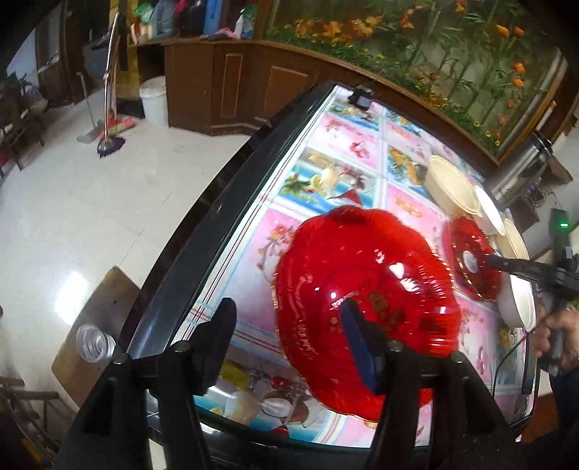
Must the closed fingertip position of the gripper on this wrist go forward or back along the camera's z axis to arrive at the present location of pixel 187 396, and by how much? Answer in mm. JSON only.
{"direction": "back", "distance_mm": 81}

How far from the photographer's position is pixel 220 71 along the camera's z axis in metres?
1.015

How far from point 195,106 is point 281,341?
5.303 ft

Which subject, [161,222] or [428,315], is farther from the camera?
[161,222]

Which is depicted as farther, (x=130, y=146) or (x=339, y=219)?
(x=130, y=146)

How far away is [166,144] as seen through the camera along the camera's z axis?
4.268 ft

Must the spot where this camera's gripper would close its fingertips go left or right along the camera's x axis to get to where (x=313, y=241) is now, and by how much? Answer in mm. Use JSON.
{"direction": "right", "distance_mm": 21}

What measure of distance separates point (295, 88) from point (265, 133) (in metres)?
1.120

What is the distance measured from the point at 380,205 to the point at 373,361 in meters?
0.272

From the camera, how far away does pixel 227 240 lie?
8.67 inches

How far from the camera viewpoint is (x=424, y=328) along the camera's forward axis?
0.680 ft

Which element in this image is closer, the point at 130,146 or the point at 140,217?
the point at 140,217

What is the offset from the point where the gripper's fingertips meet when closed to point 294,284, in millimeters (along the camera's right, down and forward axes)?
(4, -4, 35)

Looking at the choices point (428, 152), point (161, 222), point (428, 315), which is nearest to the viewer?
point (428, 315)

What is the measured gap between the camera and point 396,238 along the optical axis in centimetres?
23.1

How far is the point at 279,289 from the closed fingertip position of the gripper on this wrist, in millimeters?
30

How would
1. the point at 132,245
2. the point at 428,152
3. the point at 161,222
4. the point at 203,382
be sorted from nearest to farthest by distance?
the point at 203,382
the point at 428,152
the point at 132,245
the point at 161,222

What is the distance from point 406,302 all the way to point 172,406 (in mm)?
252

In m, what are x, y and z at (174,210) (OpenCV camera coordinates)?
(-0.610, -0.175, 1.067)

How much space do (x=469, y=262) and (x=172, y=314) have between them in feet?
1.449

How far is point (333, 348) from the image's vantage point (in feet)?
0.608

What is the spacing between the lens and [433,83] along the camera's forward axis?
0.852m

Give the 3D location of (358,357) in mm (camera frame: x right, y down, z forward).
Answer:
(30, 49, 84)

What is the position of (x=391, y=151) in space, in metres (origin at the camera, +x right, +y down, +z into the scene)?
(0.212, -0.192, 0.399)

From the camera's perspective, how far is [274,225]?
243 millimetres

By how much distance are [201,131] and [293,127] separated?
1.382m

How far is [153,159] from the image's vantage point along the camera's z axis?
121.3cm
